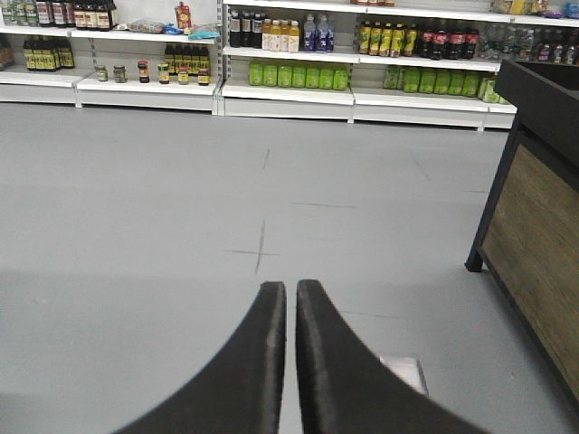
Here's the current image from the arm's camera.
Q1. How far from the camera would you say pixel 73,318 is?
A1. 1.38 meters

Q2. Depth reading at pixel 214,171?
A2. 2.33 meters

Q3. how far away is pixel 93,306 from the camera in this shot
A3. 1.43 meters

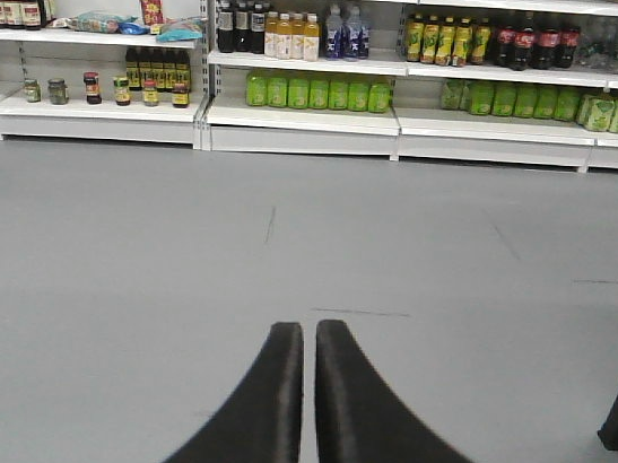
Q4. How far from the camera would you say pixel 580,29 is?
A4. 2.56 meters

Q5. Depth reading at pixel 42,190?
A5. 2.16 meters

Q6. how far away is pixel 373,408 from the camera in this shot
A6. 0.08 meters

